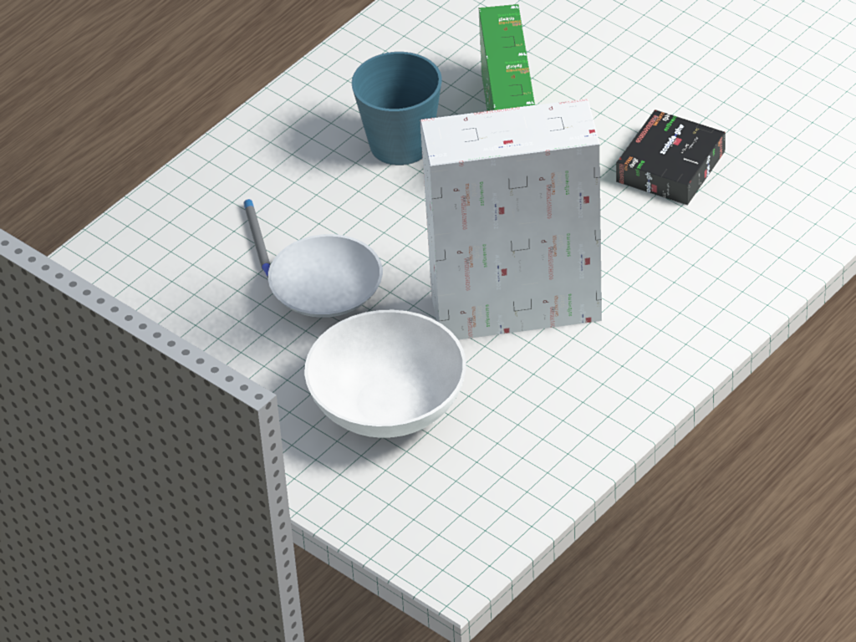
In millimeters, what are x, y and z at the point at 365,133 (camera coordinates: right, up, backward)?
(-61, 184, -3303)

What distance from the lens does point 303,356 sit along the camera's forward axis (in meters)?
3.126

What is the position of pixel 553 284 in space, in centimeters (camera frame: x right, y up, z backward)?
(11.6, 3.3, -309.7)

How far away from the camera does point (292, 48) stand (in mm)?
4865

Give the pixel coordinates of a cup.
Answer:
(396, 103)

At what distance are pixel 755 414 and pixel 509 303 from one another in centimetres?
126.6

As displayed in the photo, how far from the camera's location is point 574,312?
3.126 meters

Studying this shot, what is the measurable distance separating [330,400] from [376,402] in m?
0.043

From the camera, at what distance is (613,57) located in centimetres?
340.3

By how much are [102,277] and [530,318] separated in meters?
0.416

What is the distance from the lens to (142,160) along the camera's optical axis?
4710mm

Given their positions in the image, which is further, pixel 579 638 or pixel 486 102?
pixel 579 638

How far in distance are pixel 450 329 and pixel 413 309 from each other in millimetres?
58

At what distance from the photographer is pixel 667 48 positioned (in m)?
3.409

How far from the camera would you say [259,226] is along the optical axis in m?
3.244

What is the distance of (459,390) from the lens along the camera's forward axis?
3027mm

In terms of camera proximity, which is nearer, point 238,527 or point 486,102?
point 238,527

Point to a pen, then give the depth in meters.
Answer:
[257, 236], 3.229 meters

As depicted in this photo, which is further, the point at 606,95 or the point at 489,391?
the point at 606,95
